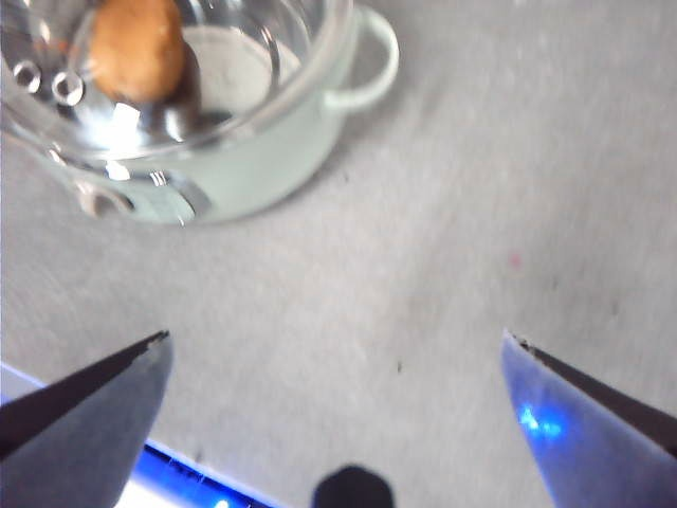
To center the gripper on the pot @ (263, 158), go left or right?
left
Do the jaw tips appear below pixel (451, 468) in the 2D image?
no
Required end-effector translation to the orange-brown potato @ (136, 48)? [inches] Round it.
6 to the left, then 3 up, then 9 forward
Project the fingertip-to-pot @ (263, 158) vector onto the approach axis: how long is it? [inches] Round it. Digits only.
8
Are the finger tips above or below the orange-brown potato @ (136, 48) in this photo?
below
